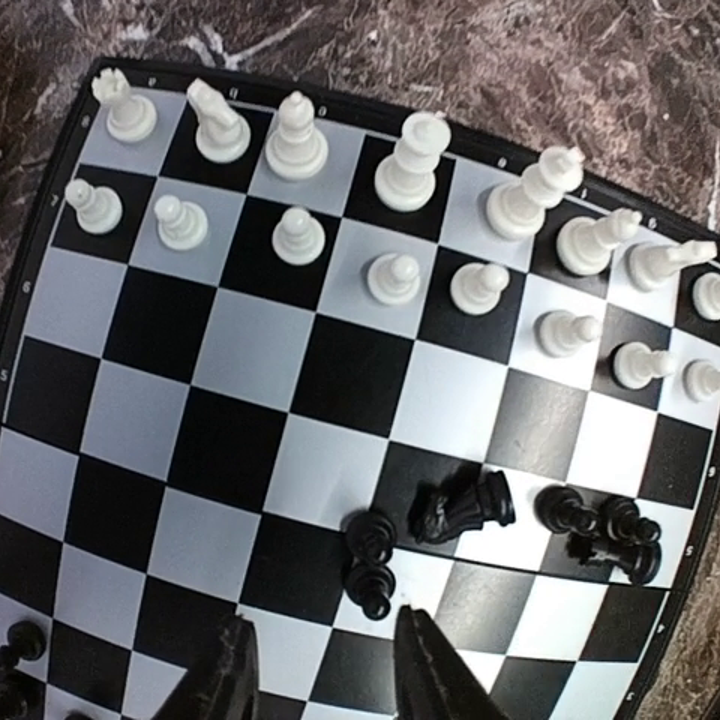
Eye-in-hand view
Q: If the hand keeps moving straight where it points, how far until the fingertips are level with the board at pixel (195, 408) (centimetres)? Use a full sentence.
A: The forward distance from the fingertips along the tool axis to the board at pixel (195, 408) is 7.4 cm.
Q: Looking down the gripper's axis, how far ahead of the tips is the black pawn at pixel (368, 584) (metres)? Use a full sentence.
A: In the gripper's forward direction, the gap from the tips to the black pawn at pixel (368, 584) measures 0.042 m.
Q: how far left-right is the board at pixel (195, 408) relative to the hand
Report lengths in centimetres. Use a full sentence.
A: The side-to-side move that centers the gripper on the board at pixel (195, 408) is 3.9 cm to the left.
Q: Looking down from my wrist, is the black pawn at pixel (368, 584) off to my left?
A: No
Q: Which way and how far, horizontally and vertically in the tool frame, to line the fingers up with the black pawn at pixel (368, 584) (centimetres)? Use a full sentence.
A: In the end effector's frame, pointing the fingers straight at the black pawn at pixel (368, 584) calls for a shift of 1.3 cm to the right and 3.2 cm down.
